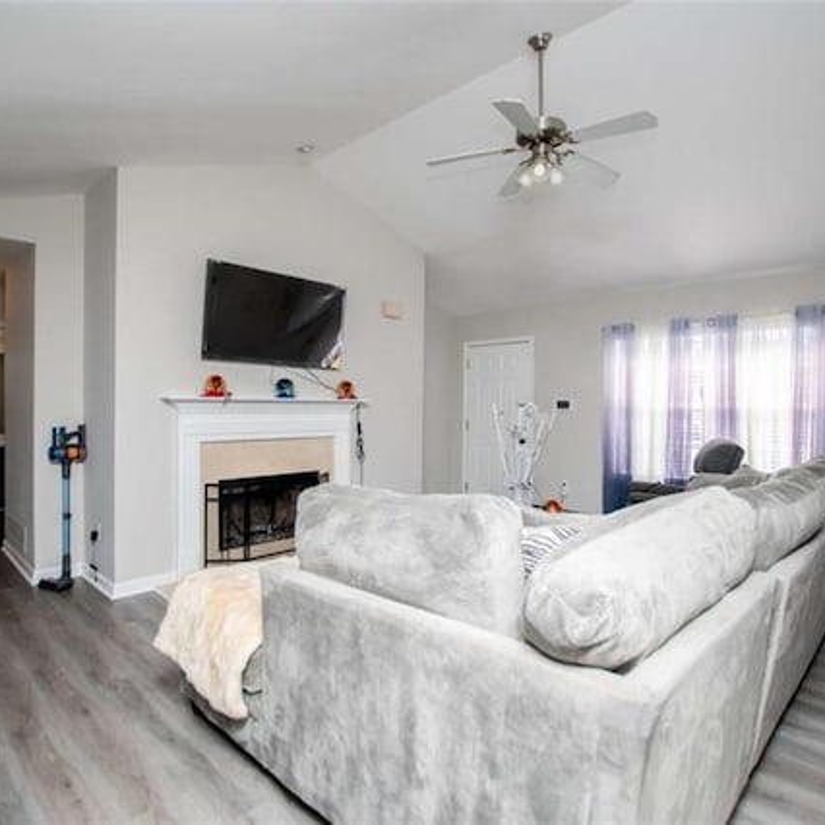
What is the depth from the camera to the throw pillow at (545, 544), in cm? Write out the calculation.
Edges: (525, 573), (579, 526)
True size parallel to the image plane ≈ 19.0 cm
Apparent size = sqrt((579 - 525)^2 + (573 - 526)^2) = 72 px
Focal length ≈ 590 px
Depth = focal length * true size / apparent size = 590 * 19.0 / 72 = 155.7 cm
